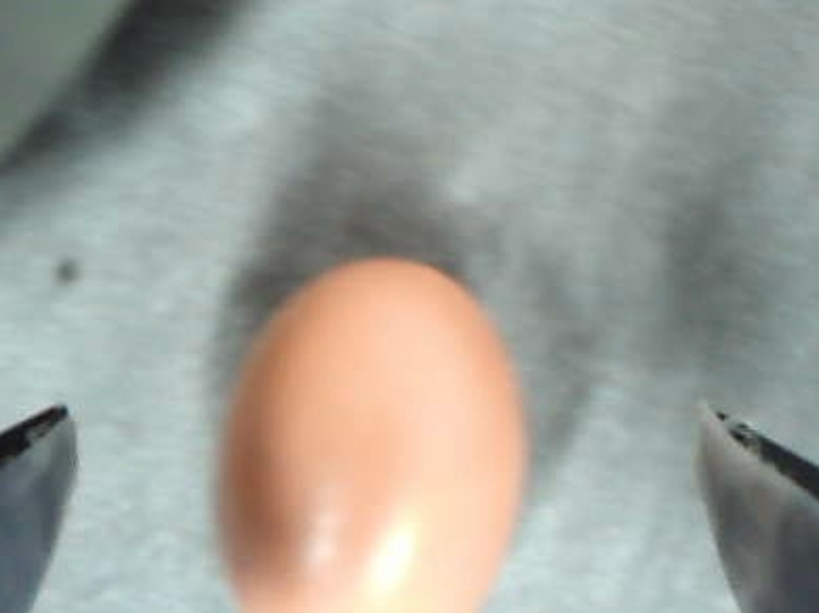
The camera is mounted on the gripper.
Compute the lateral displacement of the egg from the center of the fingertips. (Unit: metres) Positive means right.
-0.005

